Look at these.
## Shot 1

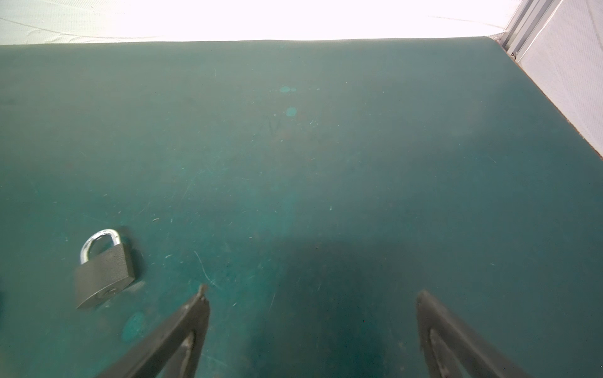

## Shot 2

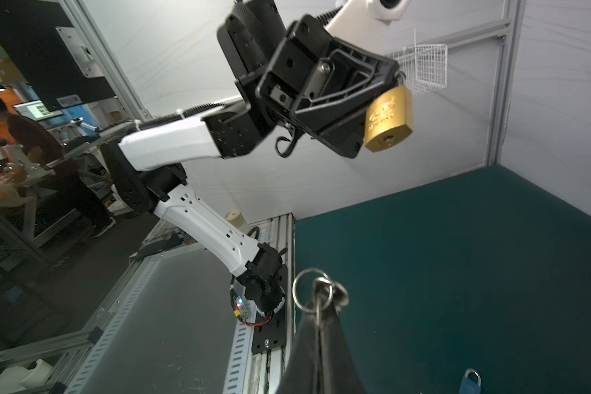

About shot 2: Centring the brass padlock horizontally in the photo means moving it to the left.
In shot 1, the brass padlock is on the left.
